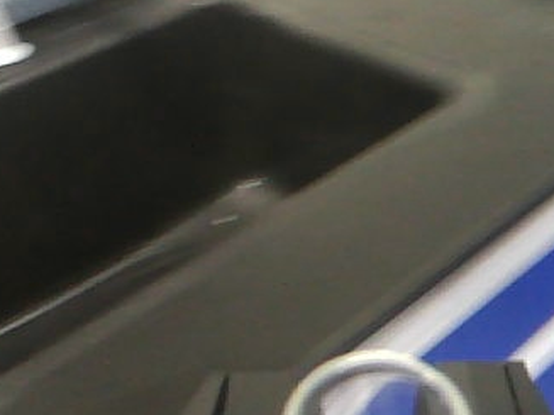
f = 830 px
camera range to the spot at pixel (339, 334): 51 centimeters.
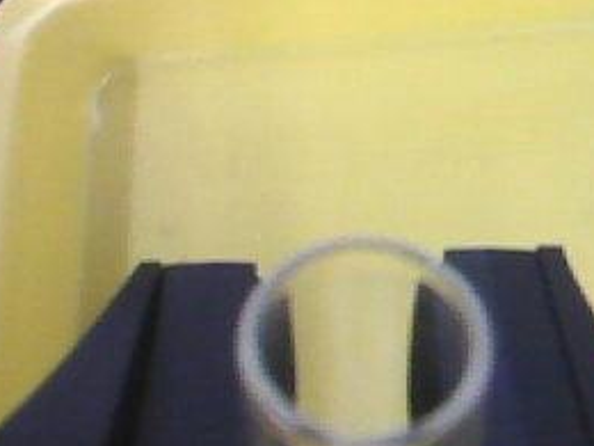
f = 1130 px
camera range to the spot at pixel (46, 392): 9 centimeters.
